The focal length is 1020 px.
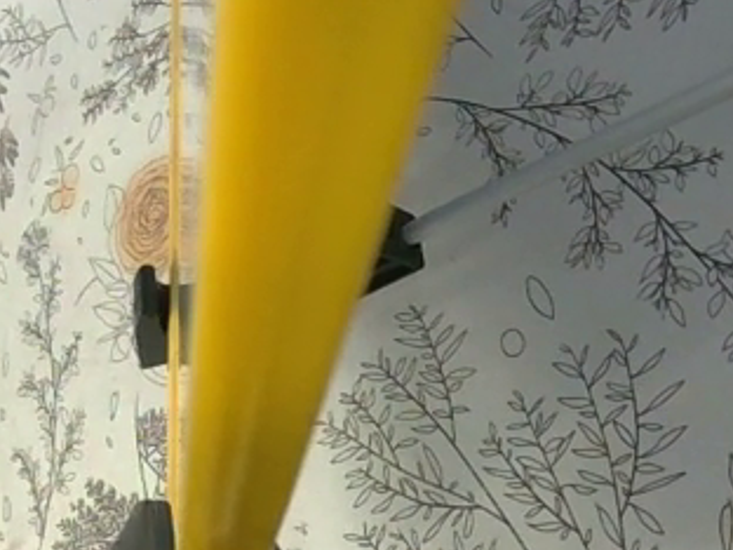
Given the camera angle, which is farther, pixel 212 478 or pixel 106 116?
pixel 106 116

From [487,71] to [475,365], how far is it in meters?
0.071

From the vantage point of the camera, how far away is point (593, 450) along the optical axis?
21.3 cm

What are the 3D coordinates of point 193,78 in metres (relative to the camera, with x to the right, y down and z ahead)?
(-0.054, -0.060, 0.317)

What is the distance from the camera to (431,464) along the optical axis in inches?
9.18

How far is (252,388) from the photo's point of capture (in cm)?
6.3

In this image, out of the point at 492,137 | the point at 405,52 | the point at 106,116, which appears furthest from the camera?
the point at 106,116

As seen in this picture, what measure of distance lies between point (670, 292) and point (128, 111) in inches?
7.53

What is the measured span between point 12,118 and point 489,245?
21.6cm

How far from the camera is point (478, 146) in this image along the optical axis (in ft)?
0.819

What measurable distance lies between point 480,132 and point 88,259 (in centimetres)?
14.2

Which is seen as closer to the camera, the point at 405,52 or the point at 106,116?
the point at 405,52

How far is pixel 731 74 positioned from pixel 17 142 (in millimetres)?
251

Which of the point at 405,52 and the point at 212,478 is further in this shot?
the point at 212,478

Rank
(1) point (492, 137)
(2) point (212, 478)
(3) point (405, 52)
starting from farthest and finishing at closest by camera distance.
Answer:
(1) point (492, 137)
(2) point (212, 478)
(3) point (405, 52)

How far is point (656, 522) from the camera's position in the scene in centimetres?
20.2

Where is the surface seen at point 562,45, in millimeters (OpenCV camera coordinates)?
(42, -50, 244)

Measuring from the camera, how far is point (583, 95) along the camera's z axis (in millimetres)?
237

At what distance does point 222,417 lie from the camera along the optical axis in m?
0.065

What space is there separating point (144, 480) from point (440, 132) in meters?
0.127

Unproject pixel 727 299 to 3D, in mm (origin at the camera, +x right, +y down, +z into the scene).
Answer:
(67, 5, 207)

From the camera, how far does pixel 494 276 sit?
237 millimetres

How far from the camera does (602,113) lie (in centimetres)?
23.3
